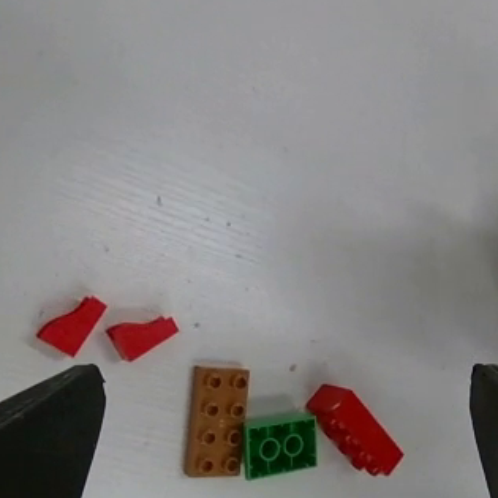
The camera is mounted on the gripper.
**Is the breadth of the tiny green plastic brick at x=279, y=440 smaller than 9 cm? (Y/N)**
Y.

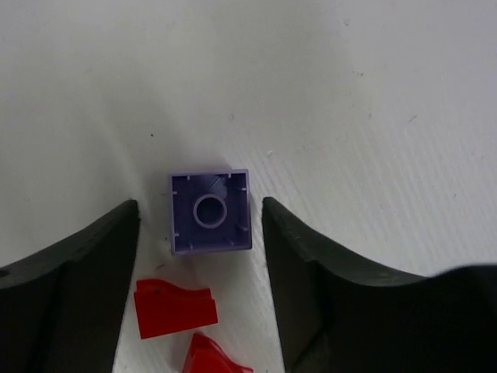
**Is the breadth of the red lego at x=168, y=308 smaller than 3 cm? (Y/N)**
Y.

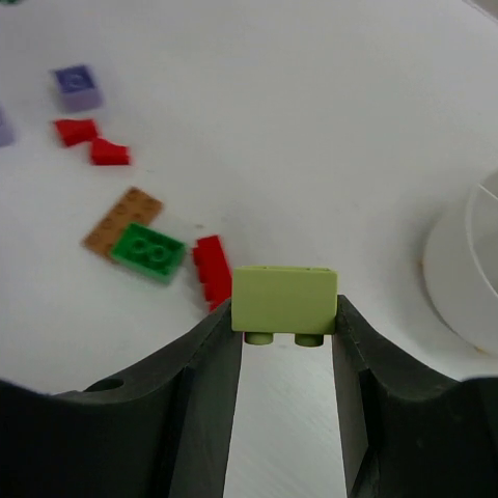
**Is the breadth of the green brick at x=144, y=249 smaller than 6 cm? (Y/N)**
Y.

